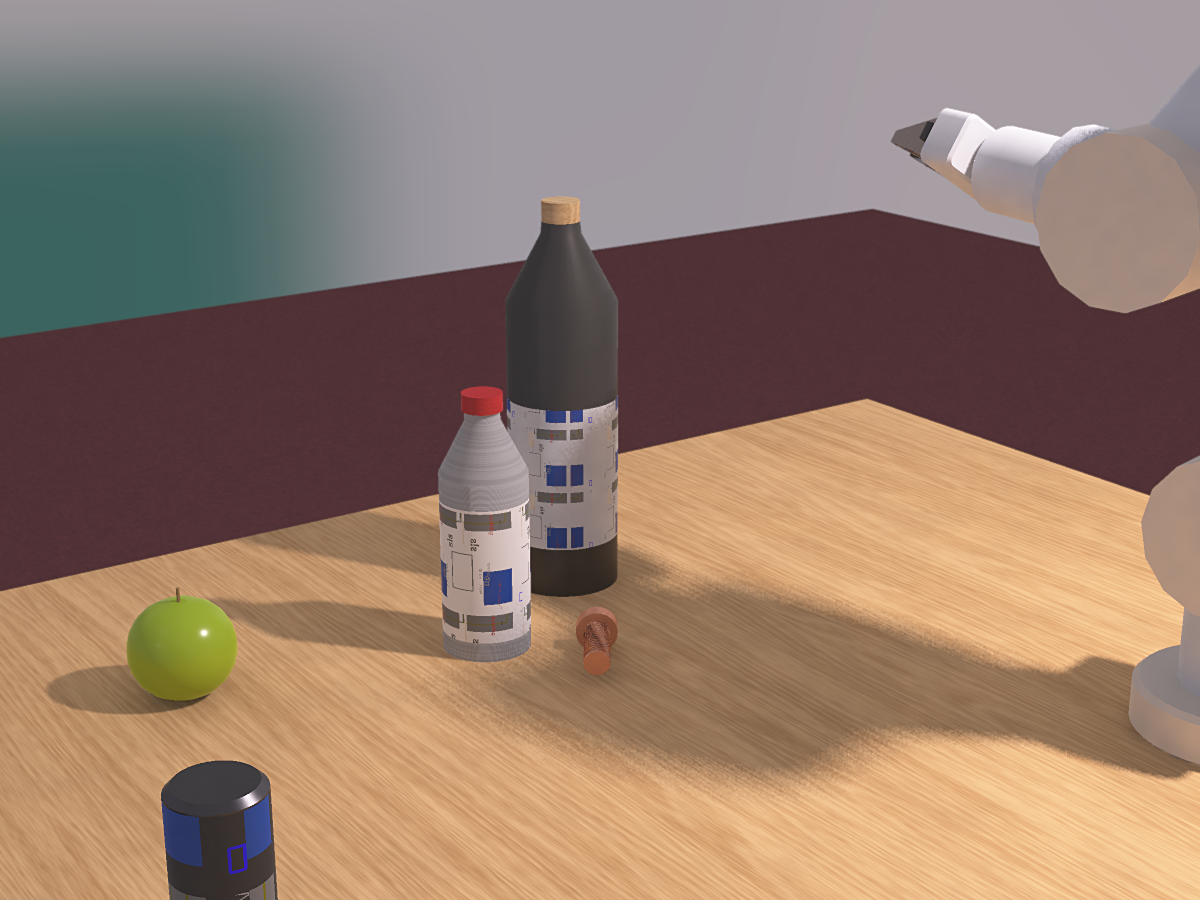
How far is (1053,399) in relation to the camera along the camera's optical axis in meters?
4.900

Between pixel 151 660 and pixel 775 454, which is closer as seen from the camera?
pixel 151 660

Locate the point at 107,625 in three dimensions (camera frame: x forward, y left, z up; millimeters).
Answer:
(1435, 379, -135)

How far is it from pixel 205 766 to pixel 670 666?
1.625 ft

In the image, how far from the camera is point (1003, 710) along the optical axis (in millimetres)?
1292

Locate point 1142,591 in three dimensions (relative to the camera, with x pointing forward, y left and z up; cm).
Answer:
(149.5, -43.5, -11.4)

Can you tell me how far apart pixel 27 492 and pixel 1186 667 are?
3426 mm

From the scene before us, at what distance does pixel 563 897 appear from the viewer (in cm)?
106.5

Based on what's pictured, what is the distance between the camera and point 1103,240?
1.123 metres

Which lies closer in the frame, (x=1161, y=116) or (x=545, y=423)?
(x=1161, y=116)

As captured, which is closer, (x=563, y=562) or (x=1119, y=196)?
(x=1119, y=196)

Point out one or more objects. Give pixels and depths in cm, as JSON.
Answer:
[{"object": "bottle", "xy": [484, 536], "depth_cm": 133.8}]

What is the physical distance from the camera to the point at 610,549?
1497 millimetres

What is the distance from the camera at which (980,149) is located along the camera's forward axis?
1.242m

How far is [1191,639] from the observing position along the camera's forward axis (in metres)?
1.232

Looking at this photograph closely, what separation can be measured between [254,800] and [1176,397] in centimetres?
436.1

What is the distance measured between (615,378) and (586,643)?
228 millimetres

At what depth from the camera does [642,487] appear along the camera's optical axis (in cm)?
173.6
